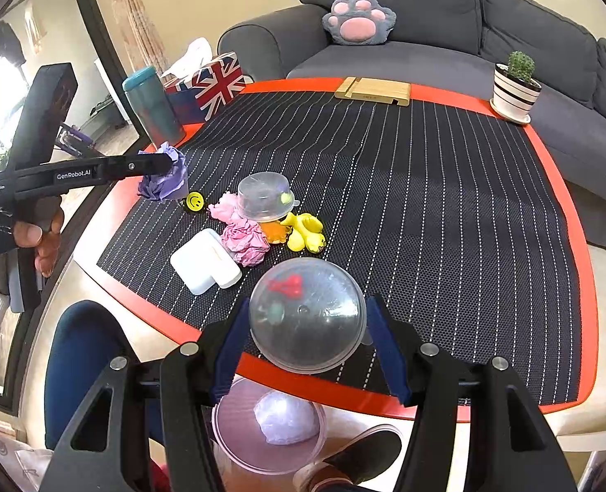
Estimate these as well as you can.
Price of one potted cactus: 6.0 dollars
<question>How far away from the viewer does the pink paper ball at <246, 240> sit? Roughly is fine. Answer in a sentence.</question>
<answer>The camera is separated from the pink paper ball at <246, 240> by 20 centimeters.</answer>
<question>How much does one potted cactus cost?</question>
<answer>6.0 dollars</answer>
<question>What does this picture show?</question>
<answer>A hand-held gripper holds a clear round container over a table with a black striped mat, crumpled paper and other small items, while a second gripper holds a purple crumpled ball and a grey sofa stands behind.</answer>
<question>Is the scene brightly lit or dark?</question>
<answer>The scene is brightly lit.</answer>
